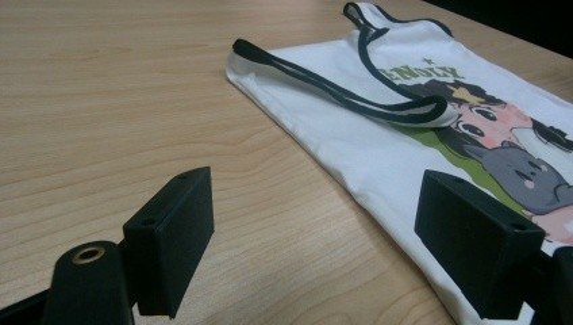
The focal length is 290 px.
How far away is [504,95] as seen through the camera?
0.312 metres

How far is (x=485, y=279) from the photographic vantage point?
7.0 cm

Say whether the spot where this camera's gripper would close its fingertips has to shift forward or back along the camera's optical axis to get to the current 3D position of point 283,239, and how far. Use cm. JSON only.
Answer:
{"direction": "forward", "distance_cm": 3.0}

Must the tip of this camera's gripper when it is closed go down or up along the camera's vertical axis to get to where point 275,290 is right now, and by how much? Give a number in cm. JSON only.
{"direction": "down", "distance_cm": 4.6}

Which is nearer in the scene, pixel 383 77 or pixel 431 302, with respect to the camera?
pixel 431 302

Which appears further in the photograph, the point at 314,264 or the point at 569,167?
the point at 569,167

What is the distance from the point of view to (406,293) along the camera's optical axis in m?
0.132

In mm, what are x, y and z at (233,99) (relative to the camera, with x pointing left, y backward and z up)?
(42, -231, 50)

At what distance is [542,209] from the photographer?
184mm

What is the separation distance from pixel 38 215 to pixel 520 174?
293mm

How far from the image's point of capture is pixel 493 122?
0.262 metres

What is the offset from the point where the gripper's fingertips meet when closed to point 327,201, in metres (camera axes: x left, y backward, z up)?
(-0.014, -0.053, -0.014)

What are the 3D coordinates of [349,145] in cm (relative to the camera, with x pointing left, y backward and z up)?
(-4.3, -20.0, 1.2)

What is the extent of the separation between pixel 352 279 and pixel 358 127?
120 mm

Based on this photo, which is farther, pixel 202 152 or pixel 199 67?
pixel 199 67

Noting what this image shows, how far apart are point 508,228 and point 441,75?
31.4cm

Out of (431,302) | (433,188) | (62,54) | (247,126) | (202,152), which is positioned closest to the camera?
(433,188)

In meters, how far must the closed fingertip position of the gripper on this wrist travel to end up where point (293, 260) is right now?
0.044

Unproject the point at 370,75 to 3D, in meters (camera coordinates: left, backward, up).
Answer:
(-0.084, -0.292, 0.087)

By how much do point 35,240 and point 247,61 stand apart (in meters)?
0.185

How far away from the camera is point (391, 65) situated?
0.326 metres

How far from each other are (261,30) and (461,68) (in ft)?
0.820

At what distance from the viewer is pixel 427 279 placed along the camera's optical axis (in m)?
0.134

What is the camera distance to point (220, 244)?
5.35 inches

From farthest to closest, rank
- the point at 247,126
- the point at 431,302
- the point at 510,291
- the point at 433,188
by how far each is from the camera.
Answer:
the point at 247,126
the point at 431,302
the point at 433,188
the point at 510,291

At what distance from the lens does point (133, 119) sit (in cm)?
19.5

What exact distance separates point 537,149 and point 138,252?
0.296m
